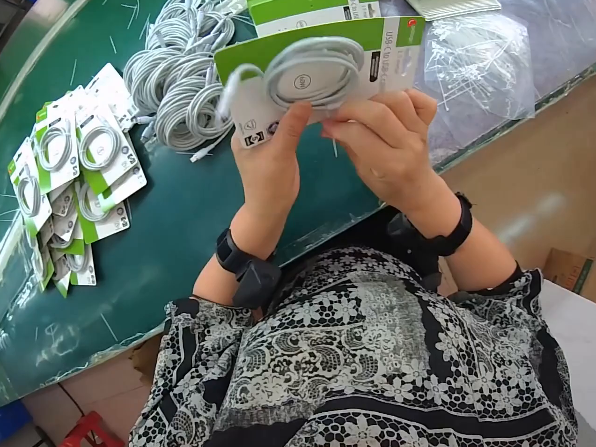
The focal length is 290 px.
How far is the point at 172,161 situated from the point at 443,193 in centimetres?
40.0

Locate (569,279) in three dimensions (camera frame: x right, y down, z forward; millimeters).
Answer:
(1273, 261, 870)

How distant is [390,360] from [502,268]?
0.187 metres

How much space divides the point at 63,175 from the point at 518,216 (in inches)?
113.22

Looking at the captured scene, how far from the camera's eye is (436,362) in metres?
0.198

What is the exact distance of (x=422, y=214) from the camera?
266mm

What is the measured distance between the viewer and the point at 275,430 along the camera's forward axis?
178 millimetres

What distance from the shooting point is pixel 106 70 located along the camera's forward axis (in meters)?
0.424

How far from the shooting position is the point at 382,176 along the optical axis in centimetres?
22.8

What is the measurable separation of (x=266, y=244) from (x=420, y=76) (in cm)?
32.4

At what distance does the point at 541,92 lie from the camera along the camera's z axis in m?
0.320

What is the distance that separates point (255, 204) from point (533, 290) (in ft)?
1.133

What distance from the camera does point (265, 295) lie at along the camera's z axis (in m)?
0.277

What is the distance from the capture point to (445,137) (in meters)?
0.362

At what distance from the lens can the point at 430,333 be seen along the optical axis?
0.223 m

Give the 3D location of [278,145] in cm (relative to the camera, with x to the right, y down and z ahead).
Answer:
(-1.7, -6.8, 24.3)

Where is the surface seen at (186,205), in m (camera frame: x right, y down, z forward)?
(-0.180, -0.030, 0.439)

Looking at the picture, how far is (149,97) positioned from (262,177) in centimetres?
24.3
